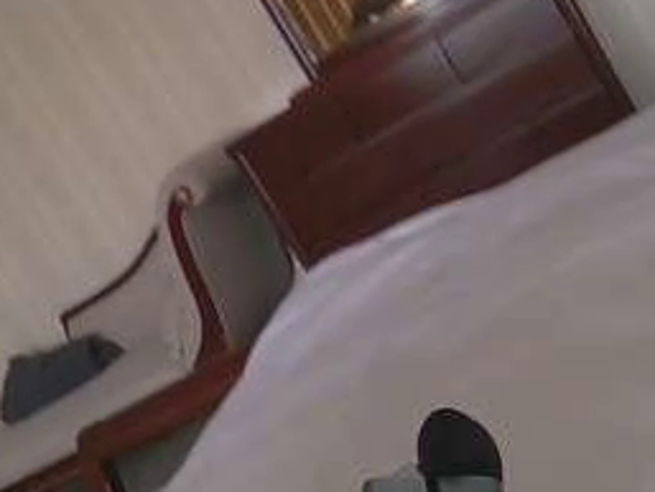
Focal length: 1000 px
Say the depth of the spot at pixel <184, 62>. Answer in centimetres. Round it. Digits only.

364

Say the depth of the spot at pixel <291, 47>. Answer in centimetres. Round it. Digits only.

346

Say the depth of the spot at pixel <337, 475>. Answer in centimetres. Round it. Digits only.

81

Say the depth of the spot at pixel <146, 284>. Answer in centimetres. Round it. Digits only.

379

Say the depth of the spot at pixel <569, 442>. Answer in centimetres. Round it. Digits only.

65

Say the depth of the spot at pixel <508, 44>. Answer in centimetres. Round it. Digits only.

290

